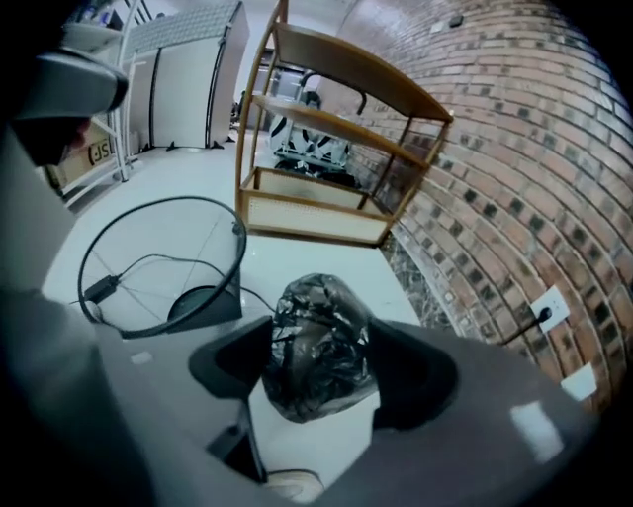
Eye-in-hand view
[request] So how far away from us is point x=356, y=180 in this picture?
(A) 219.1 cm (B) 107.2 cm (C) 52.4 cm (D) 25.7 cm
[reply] (B) 107.2 cm
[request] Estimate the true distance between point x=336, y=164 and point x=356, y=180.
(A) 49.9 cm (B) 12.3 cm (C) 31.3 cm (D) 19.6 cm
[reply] (C) 31.3 cm
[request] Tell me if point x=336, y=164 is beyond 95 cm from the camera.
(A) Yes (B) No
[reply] (A) Yes
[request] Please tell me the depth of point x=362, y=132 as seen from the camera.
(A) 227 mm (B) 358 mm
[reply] (B) 358 mm
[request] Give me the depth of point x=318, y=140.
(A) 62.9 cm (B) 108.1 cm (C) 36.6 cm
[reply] (B) 108.1 cm
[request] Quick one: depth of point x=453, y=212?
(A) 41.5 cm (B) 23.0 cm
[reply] (A) 41.5 cm
